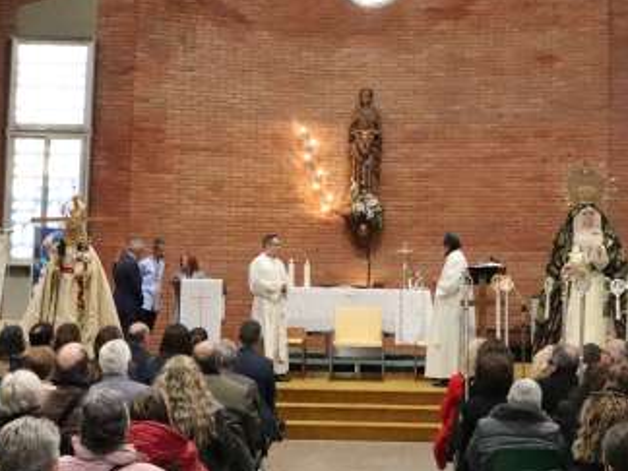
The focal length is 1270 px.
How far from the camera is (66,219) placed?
13.6 metres

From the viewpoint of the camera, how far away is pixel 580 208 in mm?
13660

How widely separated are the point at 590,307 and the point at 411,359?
2.56m

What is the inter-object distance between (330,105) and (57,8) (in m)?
3.85

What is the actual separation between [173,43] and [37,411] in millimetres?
11843

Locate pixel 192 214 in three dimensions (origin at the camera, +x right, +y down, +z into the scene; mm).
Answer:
(-1593, -287, 16778)

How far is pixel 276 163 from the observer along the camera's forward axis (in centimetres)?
1698

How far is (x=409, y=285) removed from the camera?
16204mm

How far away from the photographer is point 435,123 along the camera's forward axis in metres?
17.0

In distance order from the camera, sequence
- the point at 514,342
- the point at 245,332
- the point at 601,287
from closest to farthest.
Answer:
the point at 245,332 → the point at 601,287 → the point at 514,342

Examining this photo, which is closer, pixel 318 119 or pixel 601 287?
pixel 601 287

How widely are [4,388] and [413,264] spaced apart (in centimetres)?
1161

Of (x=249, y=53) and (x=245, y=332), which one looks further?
(x=249, y=53)

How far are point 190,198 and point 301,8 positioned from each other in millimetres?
2982

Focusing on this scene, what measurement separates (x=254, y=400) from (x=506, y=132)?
9471 mm

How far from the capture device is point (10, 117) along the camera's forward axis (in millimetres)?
16859

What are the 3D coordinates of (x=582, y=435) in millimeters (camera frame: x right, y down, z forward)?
(997, 739, 4713)

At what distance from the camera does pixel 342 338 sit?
47.8 ft

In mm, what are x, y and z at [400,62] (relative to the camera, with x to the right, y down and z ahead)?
(1170, -2339, 17028)

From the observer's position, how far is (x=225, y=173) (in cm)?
1688

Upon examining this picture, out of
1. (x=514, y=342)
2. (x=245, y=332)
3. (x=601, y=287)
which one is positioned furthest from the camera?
(x=514, y=342)

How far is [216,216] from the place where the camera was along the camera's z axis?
55.2ft

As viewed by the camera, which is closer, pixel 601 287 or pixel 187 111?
pixel 601 287
